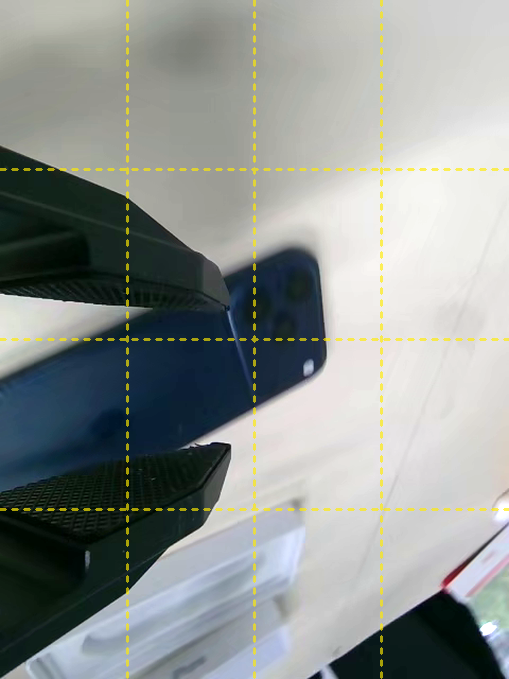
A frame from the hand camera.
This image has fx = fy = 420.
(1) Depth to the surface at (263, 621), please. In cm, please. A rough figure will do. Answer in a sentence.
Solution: The camera is 38 centimeters from the surface at (263, 621).
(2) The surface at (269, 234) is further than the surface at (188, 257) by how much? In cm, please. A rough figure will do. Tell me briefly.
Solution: Close to 8 centimeters.
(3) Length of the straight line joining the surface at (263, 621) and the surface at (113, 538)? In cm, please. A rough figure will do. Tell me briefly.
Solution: Just about 39 centimeters.
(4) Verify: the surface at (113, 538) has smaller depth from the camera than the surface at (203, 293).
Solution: Yes
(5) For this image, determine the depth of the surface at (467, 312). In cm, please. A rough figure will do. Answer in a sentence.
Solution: I'd say 26 centimeters.
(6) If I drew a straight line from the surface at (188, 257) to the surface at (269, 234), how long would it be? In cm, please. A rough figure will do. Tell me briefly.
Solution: Estimated: 9 centimeters.
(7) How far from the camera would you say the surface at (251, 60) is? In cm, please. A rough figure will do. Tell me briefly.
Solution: Around 12 centimeters.
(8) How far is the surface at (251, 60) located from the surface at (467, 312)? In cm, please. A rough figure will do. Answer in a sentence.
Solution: They're about 20 centimeters apart.
